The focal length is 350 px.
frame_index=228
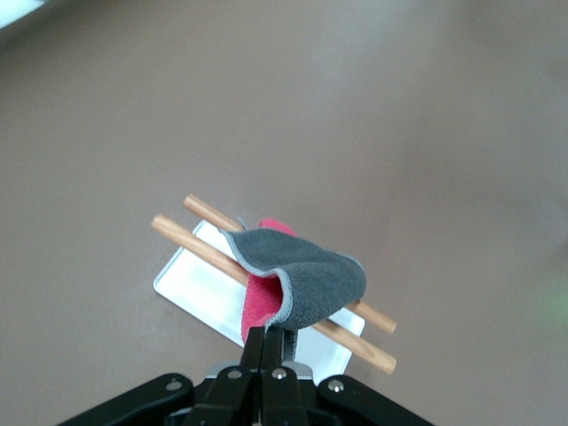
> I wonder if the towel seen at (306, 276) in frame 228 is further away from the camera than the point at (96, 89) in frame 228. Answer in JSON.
{"value": false}
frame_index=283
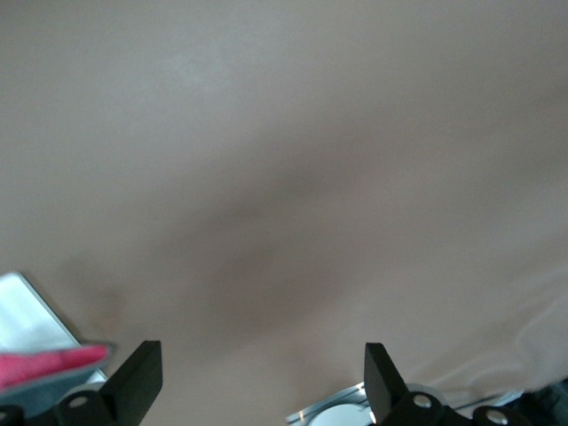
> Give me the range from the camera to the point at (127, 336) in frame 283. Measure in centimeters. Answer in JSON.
{"value_cm": 57.9}
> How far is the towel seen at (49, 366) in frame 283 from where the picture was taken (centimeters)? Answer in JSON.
{"value_cm": 48.4}
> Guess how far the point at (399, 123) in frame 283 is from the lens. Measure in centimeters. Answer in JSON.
{"value_cm": 54.0}
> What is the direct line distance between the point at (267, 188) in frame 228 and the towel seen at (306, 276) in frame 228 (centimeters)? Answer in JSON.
{"value_cm": 30.6}
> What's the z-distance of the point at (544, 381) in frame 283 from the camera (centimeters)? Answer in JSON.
{"value_cm": 79.6}
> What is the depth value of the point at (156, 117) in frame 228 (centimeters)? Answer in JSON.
{"value_cm": 48.5}
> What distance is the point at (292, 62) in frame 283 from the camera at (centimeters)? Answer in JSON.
{"value_cm": 48.5}
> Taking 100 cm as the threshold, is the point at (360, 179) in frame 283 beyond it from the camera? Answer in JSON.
{"value": false}
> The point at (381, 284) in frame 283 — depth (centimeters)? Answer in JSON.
{"value_cm": 63.2}
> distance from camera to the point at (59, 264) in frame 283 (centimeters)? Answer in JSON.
{"value_cm": 52.0}
